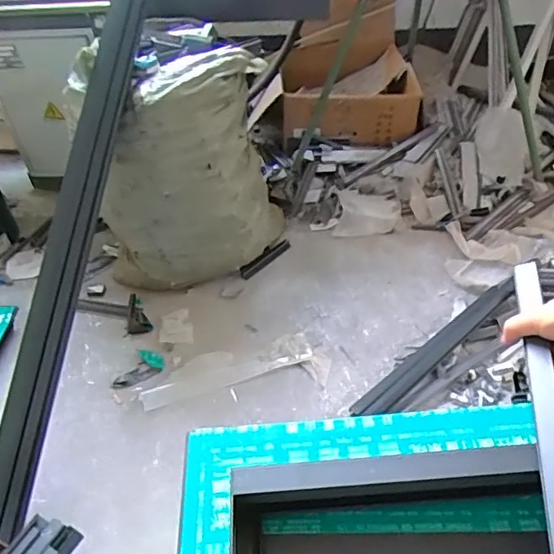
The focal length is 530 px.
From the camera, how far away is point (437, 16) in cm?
208.4

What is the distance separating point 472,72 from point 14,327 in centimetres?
206.4

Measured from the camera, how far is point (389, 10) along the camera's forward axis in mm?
2104

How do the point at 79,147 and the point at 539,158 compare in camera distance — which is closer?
the point at 79,147

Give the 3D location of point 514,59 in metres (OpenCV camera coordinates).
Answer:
(0.836, -0.764, 1.859)

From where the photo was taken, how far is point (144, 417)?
1.297 m

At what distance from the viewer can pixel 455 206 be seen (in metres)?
1.801

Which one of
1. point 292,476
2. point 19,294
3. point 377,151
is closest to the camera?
point 292,476

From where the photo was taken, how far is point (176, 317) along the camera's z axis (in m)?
1.526

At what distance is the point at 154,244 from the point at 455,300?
34.23 inches

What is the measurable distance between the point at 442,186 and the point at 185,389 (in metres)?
1.137

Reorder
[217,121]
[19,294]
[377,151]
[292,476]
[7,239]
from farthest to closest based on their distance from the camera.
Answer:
[377,151]
[7,239]
[19,294]
[217,121]
[292,476]

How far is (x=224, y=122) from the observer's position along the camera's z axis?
1.270m

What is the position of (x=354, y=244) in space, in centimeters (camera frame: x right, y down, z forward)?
(25.5, -10.8, 172.9)

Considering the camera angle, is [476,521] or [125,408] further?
[125,408]

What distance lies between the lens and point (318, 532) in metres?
0.511

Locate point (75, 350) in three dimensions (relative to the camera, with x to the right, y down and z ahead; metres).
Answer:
(-0.556, 0.203, 1.455)

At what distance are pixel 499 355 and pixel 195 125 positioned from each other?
3.125ft

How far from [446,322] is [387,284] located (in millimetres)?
215

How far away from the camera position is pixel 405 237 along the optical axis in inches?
68.54

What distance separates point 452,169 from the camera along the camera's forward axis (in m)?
1.882

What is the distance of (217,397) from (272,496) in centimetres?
85.2
